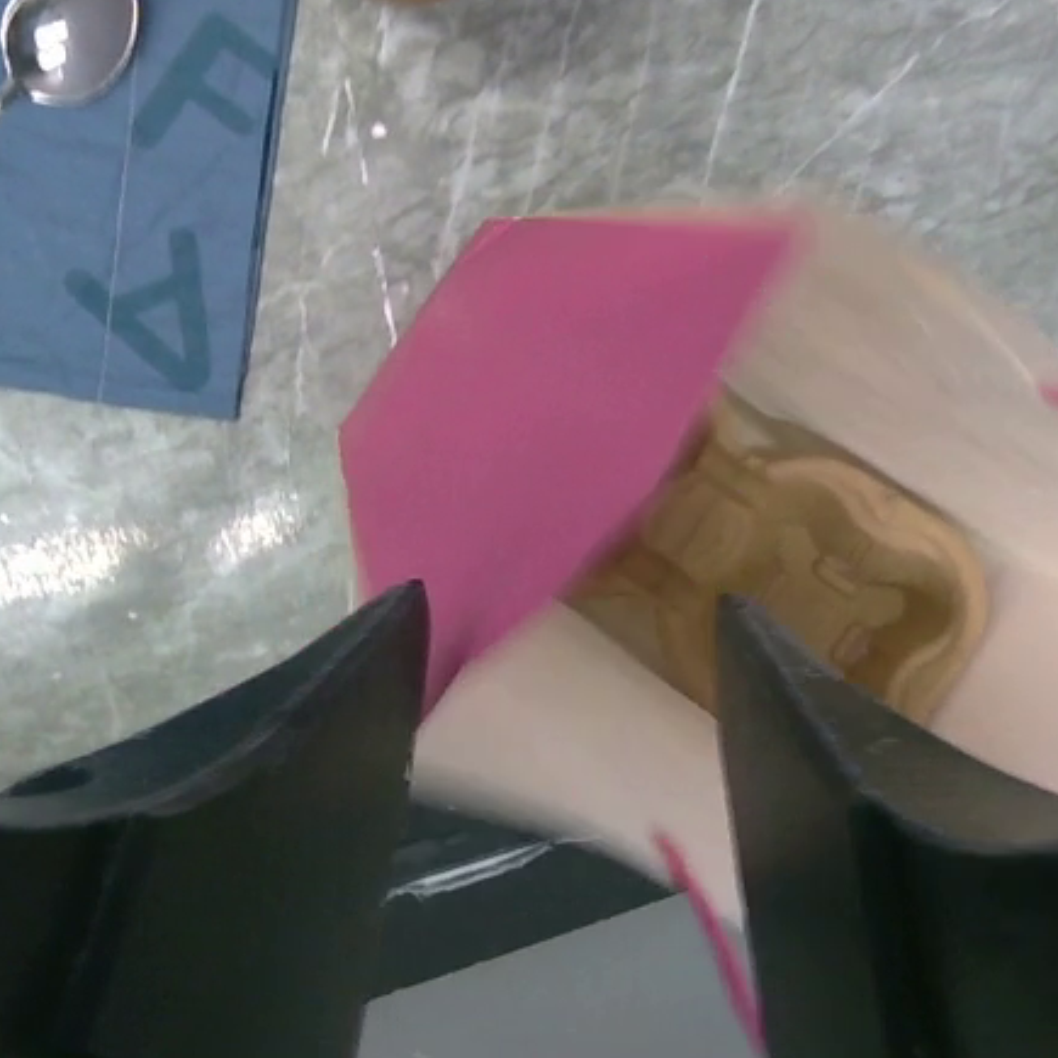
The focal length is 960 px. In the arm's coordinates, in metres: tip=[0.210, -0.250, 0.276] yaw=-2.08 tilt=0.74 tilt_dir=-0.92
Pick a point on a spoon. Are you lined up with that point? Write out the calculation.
Spoon: pixel (71, 25)
Going straight down, the gripper lands at: (377, 407)
Error right in the picture ≈ -0.100 m
Error up in the picture ≈ 0.136 m
Picture right, in the arm's axes = (cos(yaw), sin(yaw)) = (cos(-2.08), sin(-2.08)) = (-0.487, -0.873)
Picture up, in the arm's axes = (-sin(yaw), cos(yaw)) = (0.873, -0.487)
Move = error right × picture right + error up × picture up = -0.100 × (-0.487, -0.873) + 0.136 × (0.873, -0.487) = (0.167, 0.021) m
New position = tip + move = (0.210, -0.250) + (0.167, 0.021) = (0.377, -0.229) m
Length of the move = √(0.167² + 0.021²) = 0.168 m
Lined up (within 0.02 m)? 0.168 ≥ 0.02, so no
